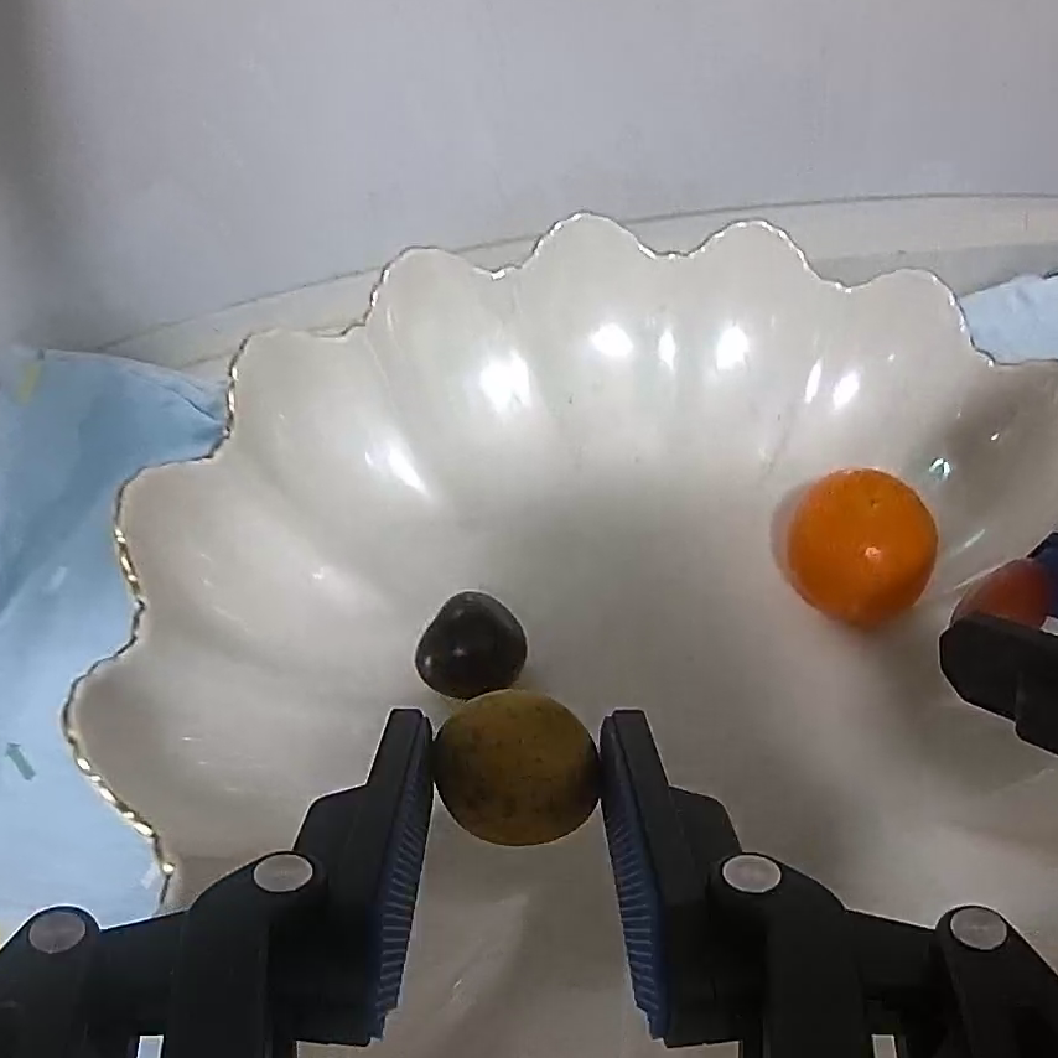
A robot reported the red oblong fruit @ <1004, 592> as the less distant object compared with the small dark round fruit @ <470, 643>. Was that report accurate?
yes
Held up as a printed transparency and seen from its reverse side, which side of the orange tangerine @ <862, 545> would the brown-yellow round fruit @ <517, 771> be on, left or right?
right
If the camera pans steadily, which direction, right or left, makes the red oblong fruit @ <1004, 592> drop out of view soonest?
left
If a function returns true when its first argument is nearer the camera, does `check(the orange tangerine @ <862, 545>, the red oblong fruit @ <1004, 592>)` return true?
no
In this photo, which way should my eyes move to go from the red oblong fruit @ <1004, 592> to the brown-yellow round fruit @ <517, 771>, right or left?
left
Pulled directly away from the camera, would the brown-yellow round fruit @ <517, 771> lead the way ahead of the small dark round fruit @ <470, 643>?
no
